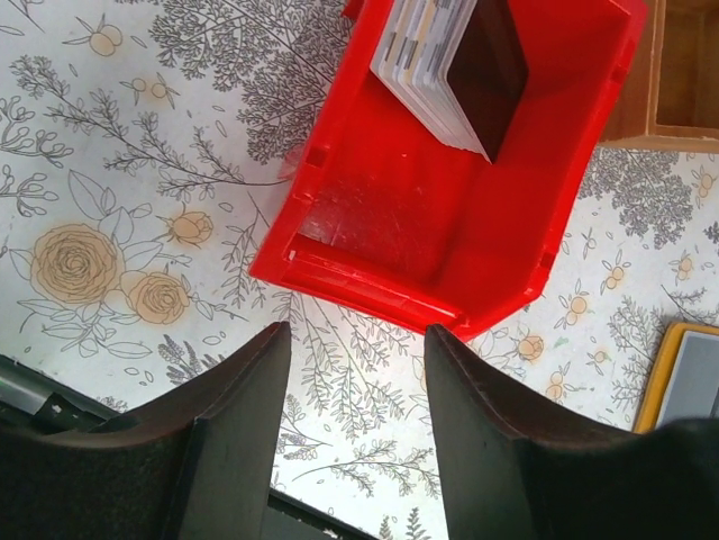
Prompt: What's the straight distance from the credit cards @ x=434, y=70 over to the red bin @ x=415, y=225?
Response: 91 mm

Prompt: What is the distance between the camera and point x=421, y=75?
Response: 208 mm

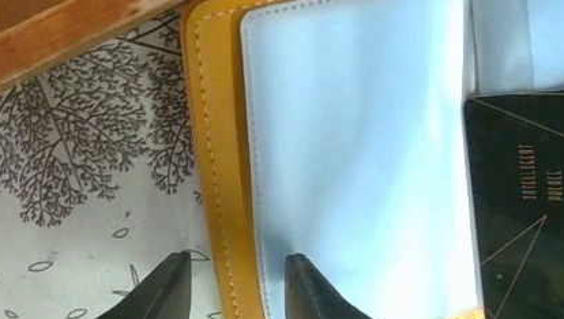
Prompt: What's the straight distance from the orange-brown wooden compartment tray @ x=117, y=11 over to point x=214, y=282?
Response: 84 mm

Prompt: What is the distance between the camera and point x=209, y=126?
Response: 138 mm

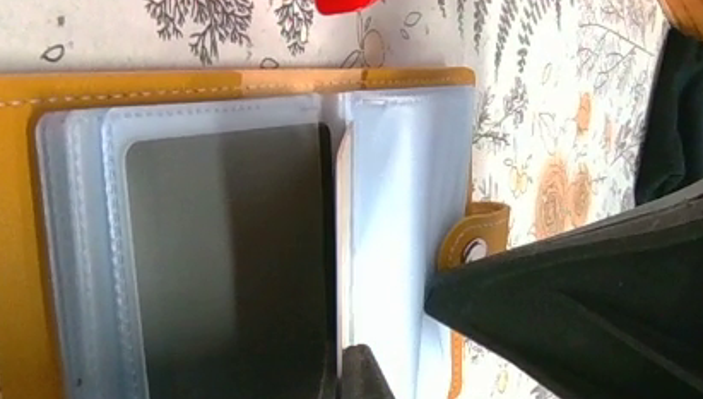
Prompt: What's the straight distance from point x=255, y=305 over to the dark panel @ x=224, y=242?
Response: 16 mm

Prompt: What is the distance between the camera and point x=592, y=350?
Response: 184 mm

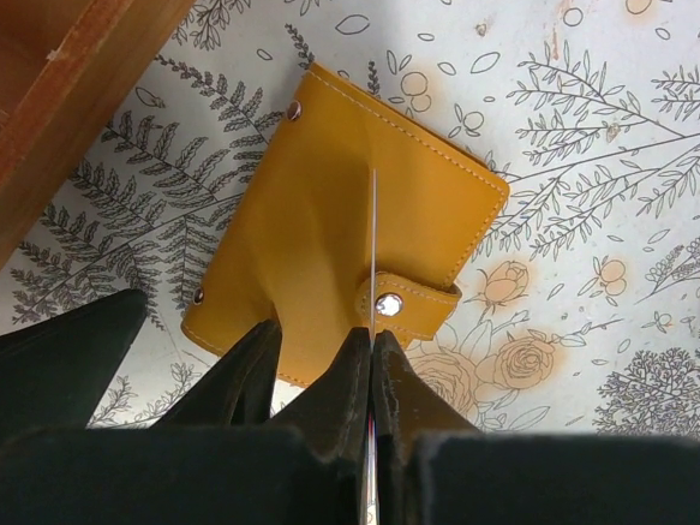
Prompt: What's the straight distance from the card holder @ x=342, y=231 over to point x=389, y=407?
Response: 90 mm

Prompt: What is the distance between the camera and the card holder @ x=342, y=231?
Response: 170 mm

